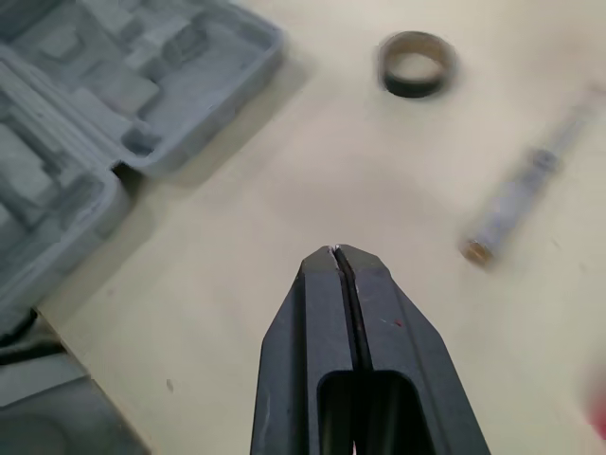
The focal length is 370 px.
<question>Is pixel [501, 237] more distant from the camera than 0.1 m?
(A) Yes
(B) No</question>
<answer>A</answer>
